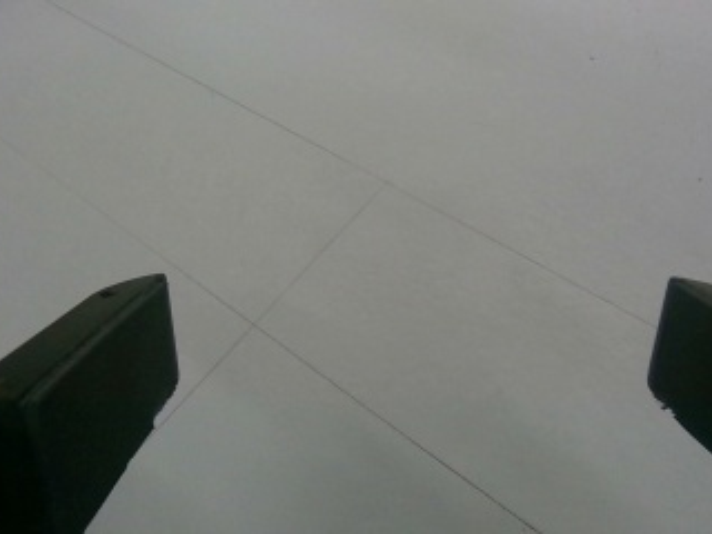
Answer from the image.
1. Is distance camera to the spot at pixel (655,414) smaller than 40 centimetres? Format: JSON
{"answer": true}
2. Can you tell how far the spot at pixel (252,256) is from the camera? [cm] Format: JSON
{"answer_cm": 21.3}
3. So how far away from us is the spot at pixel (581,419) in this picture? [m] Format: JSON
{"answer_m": 0.172}
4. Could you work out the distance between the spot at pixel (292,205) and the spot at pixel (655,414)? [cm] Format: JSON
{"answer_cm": 17.0}
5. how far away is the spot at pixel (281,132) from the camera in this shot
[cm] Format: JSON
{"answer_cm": 25.3}
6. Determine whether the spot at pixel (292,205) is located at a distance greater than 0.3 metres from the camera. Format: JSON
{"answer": false}
